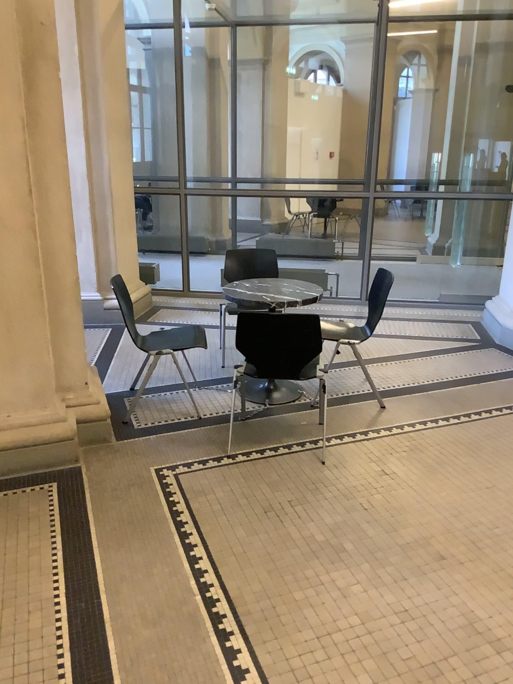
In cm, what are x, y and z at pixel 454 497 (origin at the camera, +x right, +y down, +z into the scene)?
(93, 76, 265)

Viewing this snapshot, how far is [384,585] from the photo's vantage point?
2113mm

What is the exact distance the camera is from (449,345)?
15.6ft

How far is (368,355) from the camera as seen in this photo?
14.9 ft

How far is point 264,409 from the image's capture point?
3418 mm

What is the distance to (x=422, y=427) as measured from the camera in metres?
3.34

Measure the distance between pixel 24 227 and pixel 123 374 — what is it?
170 centimetres

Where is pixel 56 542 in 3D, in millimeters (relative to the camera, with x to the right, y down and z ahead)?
(-819, 855, 2332)

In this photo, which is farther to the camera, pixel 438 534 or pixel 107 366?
pixel 107 366

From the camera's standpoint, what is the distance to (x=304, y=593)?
2.07 m

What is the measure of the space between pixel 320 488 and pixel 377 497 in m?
0.26

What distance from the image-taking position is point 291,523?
2461mm

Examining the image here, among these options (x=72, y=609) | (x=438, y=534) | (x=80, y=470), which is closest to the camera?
(x=72, y=609)

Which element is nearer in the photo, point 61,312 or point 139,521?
point 139,521

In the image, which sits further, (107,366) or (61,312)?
(107,366)

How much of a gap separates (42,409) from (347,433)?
167 centimetres

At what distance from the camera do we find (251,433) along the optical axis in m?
3.25

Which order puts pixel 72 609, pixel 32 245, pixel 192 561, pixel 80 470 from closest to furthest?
1. pixel 72 609
2. pixel 192 561
3. pixel 32 245
4. pixel 80 470

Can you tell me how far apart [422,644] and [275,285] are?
2.29m

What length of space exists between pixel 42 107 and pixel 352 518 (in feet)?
7.64

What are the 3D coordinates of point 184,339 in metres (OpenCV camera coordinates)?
(-0.49, 0.03, 3.88)

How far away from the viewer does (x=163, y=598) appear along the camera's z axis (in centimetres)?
204

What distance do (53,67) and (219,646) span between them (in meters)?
2.53
